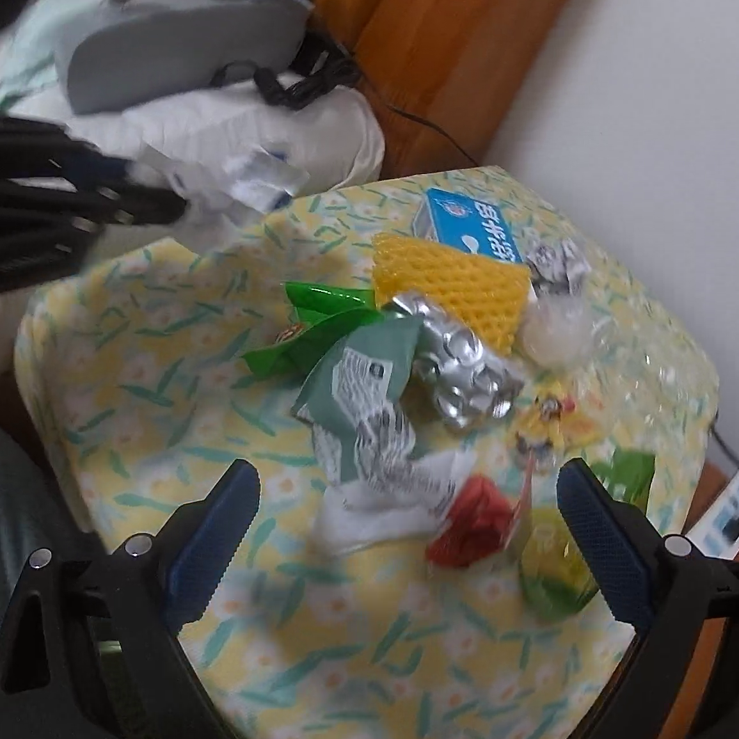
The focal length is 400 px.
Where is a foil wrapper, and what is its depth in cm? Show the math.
Position in the image: (470, 384)
Opposite edges: (421, 380), (476, 335)
Apparent span = √((476 − 421)² + (380 − 335)²) = 71 px
Real span ≈ 3.4 cm
Depth = focal length × real span ÷ apparent span = 400 × 3.4 ÷ 71 = 19.2 cm
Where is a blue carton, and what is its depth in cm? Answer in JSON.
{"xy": [470, 225], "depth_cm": 26.7}
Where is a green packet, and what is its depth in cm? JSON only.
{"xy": [313, 309], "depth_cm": 19.5}
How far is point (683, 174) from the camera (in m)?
0.334
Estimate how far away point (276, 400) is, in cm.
19.2
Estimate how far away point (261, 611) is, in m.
0.132
